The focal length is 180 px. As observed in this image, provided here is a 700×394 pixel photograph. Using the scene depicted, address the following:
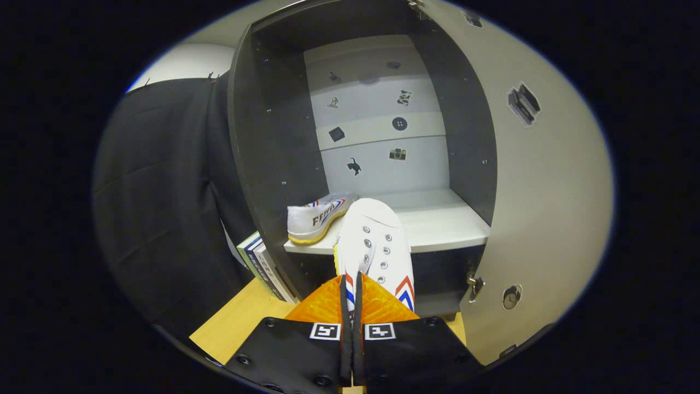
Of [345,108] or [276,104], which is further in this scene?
[345,108]

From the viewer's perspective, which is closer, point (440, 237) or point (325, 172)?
point (440, 237)

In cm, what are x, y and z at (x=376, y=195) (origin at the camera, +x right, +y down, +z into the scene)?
(6.0, -2.9, 48.8)

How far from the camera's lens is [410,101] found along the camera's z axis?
377mm

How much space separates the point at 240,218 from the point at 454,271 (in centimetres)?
85.5

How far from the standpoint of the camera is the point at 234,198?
0.670 m

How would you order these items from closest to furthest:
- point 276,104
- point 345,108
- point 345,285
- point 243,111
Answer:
1. point 345,285
2. point 243,111
3. point 276,104
4. point 345,108

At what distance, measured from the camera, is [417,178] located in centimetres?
45.4

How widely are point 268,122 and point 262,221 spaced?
0.196 metres

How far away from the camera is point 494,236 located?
0.590 feet

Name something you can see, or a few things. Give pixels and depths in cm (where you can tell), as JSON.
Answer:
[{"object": "door", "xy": [546, 191]}, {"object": "shelf", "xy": [443, 221], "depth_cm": 27.4}]

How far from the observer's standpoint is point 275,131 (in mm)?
281

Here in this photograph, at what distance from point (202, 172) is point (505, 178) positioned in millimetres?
974

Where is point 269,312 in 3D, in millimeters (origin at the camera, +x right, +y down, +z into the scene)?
(-260, 377, 403)

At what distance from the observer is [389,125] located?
1.352 feet

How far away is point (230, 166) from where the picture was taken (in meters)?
0.603

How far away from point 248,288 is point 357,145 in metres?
0.678

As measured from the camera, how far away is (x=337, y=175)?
488 millimetres
